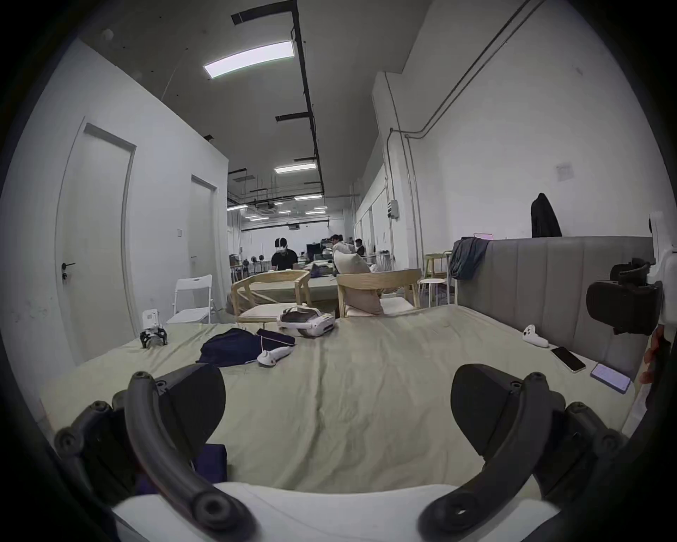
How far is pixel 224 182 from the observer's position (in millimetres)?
3314

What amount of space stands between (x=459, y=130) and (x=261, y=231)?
672.0 centimetres

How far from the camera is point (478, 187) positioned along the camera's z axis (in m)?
2.162

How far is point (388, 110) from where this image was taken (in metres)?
3.414

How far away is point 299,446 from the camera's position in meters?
0.283

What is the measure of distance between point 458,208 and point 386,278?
8.537ft

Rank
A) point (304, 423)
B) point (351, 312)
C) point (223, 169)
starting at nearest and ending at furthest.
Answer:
point (304, 423) → point (351, 312) → point (223, 169)

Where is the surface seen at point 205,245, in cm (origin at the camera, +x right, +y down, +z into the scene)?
(-223.6, -44.5, 288.7)

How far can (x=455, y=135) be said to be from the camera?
2.323 metres

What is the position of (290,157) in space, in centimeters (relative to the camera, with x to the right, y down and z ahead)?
(-180.3, -431.7, 663.4)

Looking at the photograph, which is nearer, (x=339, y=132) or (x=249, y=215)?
(x=339, y=132)

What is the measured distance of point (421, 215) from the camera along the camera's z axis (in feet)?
11.722

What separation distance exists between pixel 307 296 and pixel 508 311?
1.291 meters

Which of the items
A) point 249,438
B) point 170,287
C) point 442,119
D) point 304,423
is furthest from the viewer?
point 442,119

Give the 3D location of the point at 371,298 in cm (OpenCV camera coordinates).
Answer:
(18.9, 15.4, 113.6)

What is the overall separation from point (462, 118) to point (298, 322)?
133.72 inches

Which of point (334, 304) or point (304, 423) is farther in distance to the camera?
point (334, 304)

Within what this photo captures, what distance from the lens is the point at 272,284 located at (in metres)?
2.291

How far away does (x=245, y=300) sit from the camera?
1.544 meters

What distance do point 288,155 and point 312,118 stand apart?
11.798ft

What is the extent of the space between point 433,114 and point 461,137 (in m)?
0.995

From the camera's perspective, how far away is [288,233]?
23.211 feet
